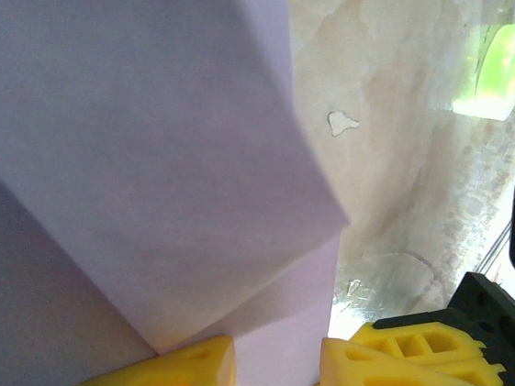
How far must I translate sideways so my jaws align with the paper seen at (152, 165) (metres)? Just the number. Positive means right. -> -0.022
